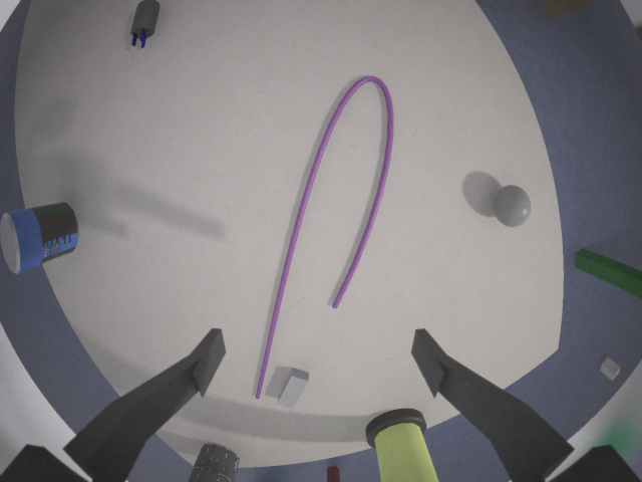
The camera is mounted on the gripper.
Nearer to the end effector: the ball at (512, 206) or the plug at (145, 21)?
Nearer: the ball

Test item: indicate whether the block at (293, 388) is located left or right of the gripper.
For the block at (293, 388), it's left.

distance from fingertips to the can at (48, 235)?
roughly 33.7 cm

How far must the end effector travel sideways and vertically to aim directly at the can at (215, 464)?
Go 17.0 cm left and 33.2 cm down.

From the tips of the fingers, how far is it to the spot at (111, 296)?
Distance is 30.9 cm.

